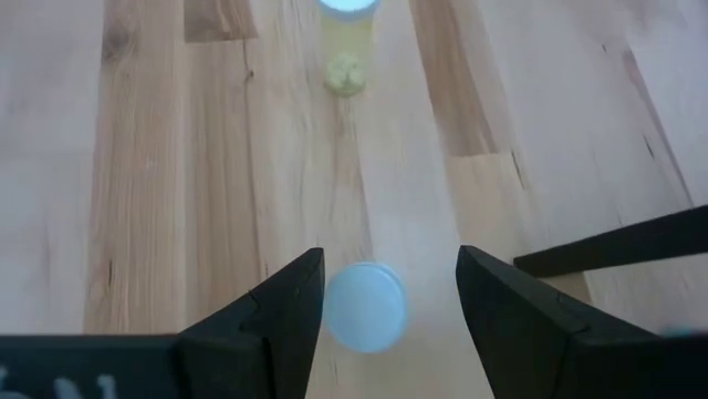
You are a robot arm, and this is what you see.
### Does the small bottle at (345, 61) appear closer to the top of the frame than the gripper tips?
yes

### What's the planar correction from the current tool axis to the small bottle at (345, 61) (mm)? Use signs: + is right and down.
(-18, -58)

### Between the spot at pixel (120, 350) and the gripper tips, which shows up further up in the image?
the gripper tips

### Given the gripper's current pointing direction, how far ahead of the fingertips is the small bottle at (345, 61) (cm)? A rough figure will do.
9

